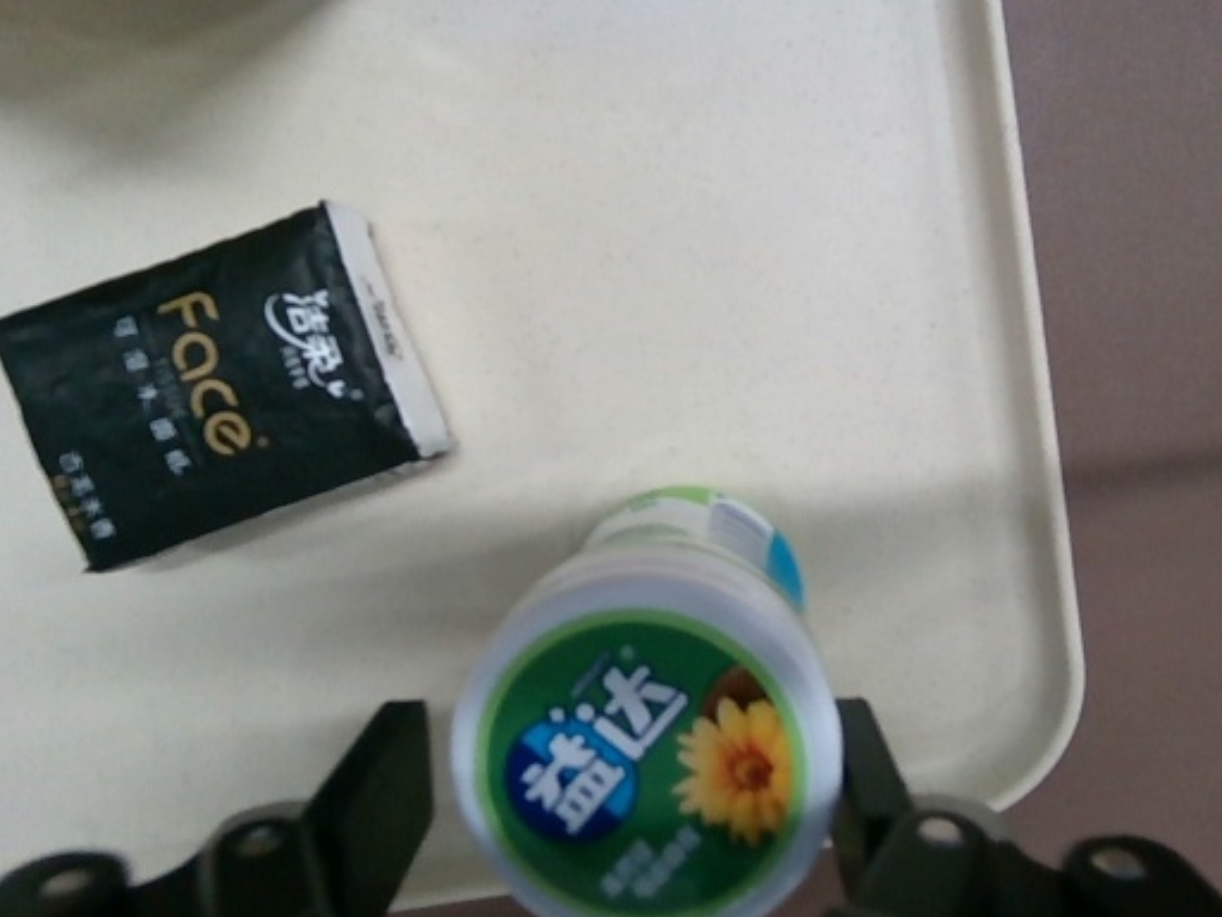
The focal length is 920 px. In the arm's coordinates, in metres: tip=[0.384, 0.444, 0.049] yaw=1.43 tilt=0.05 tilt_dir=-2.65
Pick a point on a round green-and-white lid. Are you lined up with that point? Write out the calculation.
Round green-and-white lid: pixel (640, 762)
Going straight down, the gripper lands at: (633, 728)
Error right in the picture: about 0.003 m
Error up in the picture: about 0.006 m (measured in the arm's xy plane; from this camera angle, the point appears below the landing spot)
Picture right, in the arm's axes = (cos(yaw), sin(yaw)) = (cos(1.43), sin(1.43)) = (0.140, 0.990)
Picture up, in the arm's axes = (-sin(yaw), cos(yaw)) = (-0.990, 0.140)
Move = error right * picture right + error up * picture up = 0.003 * (0.140, 0.990) + 0.006 * (-0.990, 0.140) = (-0.006, 0.004) m
Goal = tip + move = (0.384, 0.444) + (-0.006, 0.004) = (0.378, 0.448) m
Length of the move = sqrt((-0.006)^2 + 0.004^2) = 0.007 m
Lined up (within 0.02 m)? 0.007 < 0.02, so yes
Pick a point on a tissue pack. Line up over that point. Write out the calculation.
Tissue pack: pixel (215, 388)
Going straight down, the gripper lands at: (633, 728)
Error right in the picture: about -0.082 m
Error up in the picture: about 0.057 m
Picture right, in the arm's axes = (cos(yaw), sin(yaw)) = (cos(1.43), sin(1.43)) = (0.140, 0.990)
Picture up, in the arm's axes = (-sin(yaw), cos(yaw)) = (-0.990, 0.140)
Move = error right * picture right + error up * picture up = -0.082 * (0.140, 0.990) + 0.057 * (-0.990, 0.140) = (-0.068, -0.073) m
Goal = tip + move = (0.384, 0.444) + (-0.068, -0.073) = (0.316, 0.371) m
Length of the move = sqrt((-0.068)^2 + (-0.073)^2) = 0.100 m
Already lined up (within 0.02 m)? 0.100 >= 0.02, so no
